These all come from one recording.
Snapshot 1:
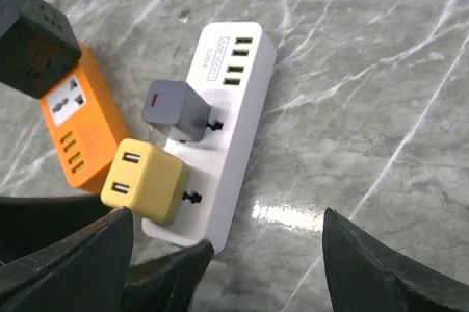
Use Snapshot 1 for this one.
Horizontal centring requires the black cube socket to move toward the right.
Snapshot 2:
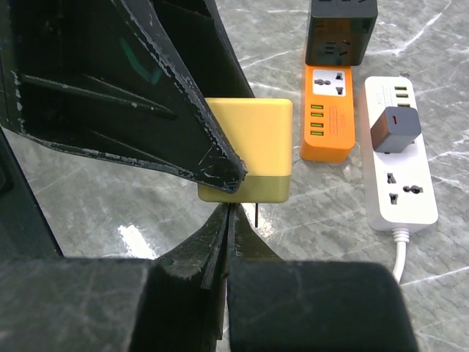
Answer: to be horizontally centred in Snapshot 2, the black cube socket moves left.
